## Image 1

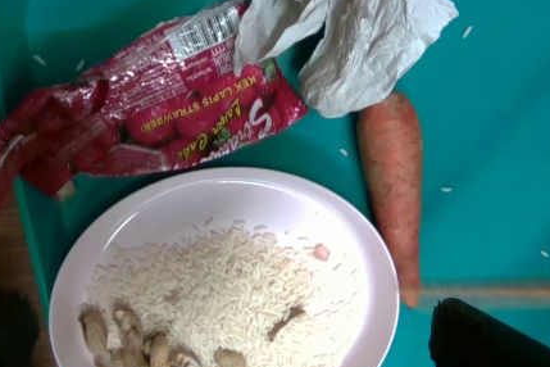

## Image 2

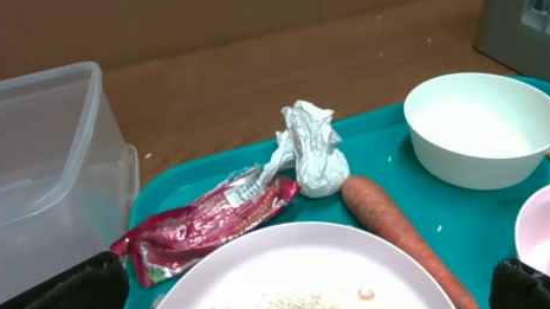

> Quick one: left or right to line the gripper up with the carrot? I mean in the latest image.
right
